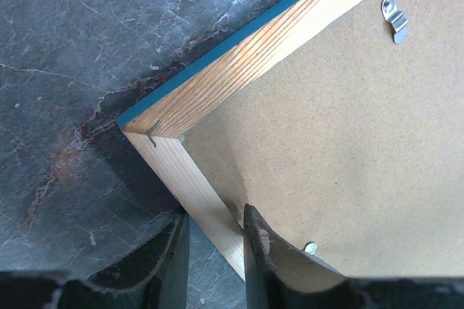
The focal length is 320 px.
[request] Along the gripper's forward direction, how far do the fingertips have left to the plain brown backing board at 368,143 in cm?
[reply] 3.9
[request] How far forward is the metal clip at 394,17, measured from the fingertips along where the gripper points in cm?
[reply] 7.0
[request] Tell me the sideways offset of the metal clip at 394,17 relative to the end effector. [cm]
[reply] 8.4 to the right
